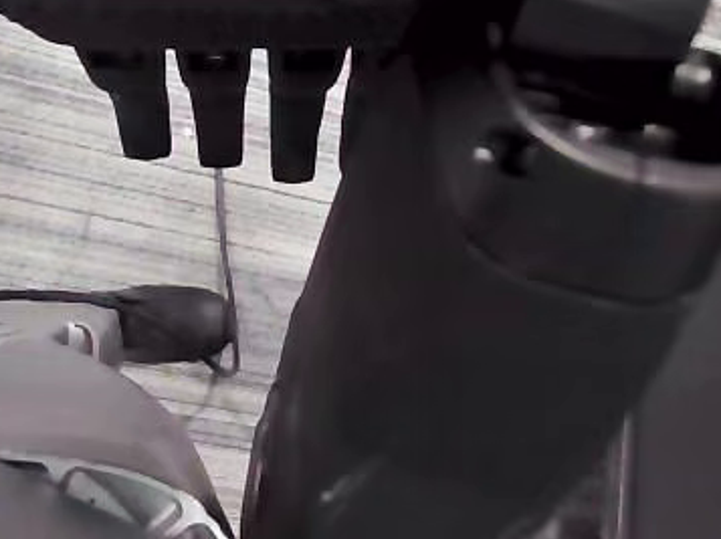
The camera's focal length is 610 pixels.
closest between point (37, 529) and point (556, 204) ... Point (556, 204)
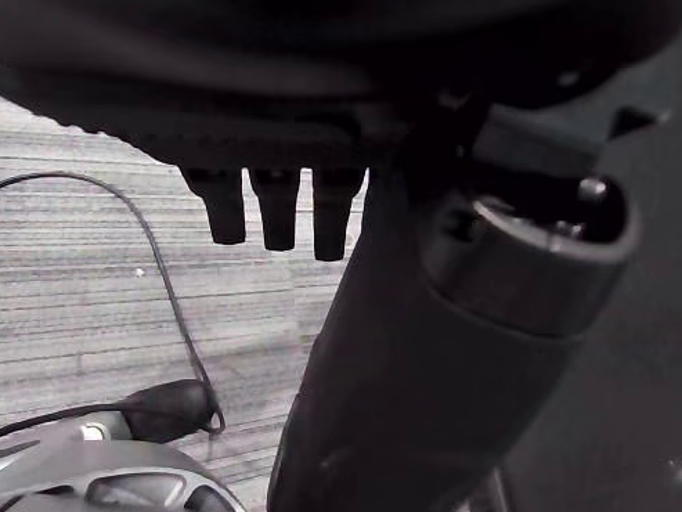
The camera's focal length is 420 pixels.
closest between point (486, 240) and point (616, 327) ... Point (486, 240)
